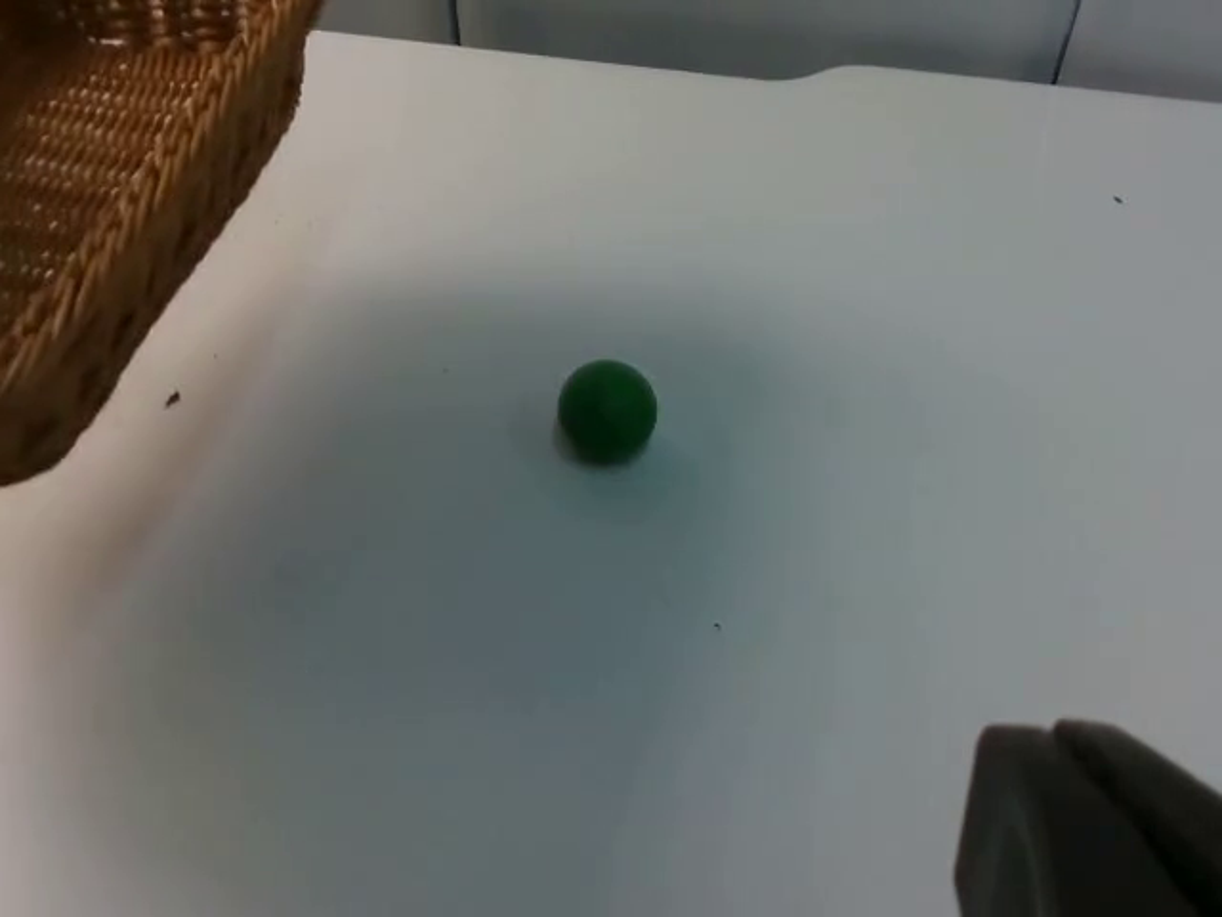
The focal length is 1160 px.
depth at the ball	49 centimeters.
estimated width of the ball	4 centimeters.
